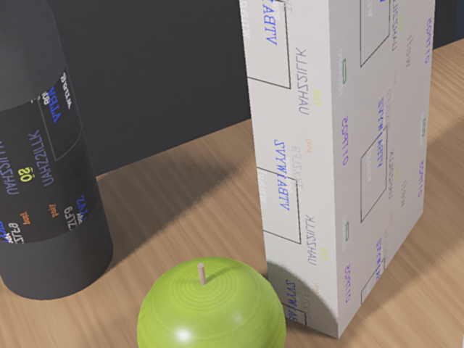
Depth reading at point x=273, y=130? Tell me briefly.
Approximately 33.7 centimeters.
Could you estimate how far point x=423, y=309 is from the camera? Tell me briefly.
Around 40.4 centimeters.
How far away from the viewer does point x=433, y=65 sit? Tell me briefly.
The depth is 55.8 centimeters.
